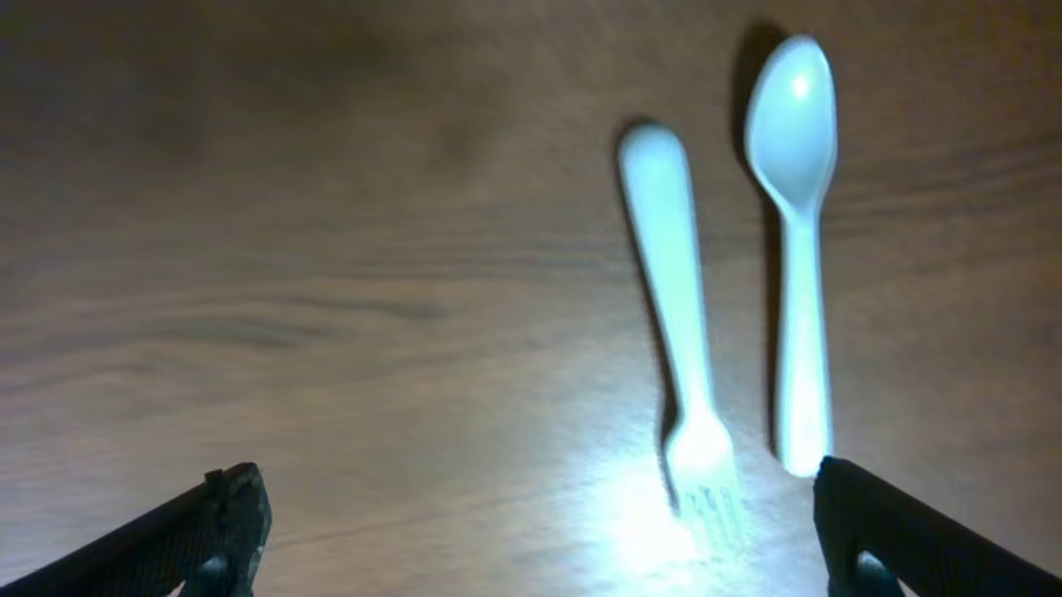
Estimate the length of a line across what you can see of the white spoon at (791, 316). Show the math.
Real size: about 16.0 cm
Endpoints: (791, 38), (791, 471)
Size in the image = 471 - 38 = 433 px
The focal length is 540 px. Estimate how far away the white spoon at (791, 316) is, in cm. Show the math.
Distance = focal length * real size / size in the image = 540 * 16.0 / 433 = 20.0 cm
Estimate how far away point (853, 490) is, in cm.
8.4
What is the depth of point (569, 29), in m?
0.178
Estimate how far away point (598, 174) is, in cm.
18.8
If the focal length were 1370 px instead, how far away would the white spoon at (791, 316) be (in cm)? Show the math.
Distance = focal length * real size / size in the image = 1370 * 16.0 / 433 = 50.6 cm
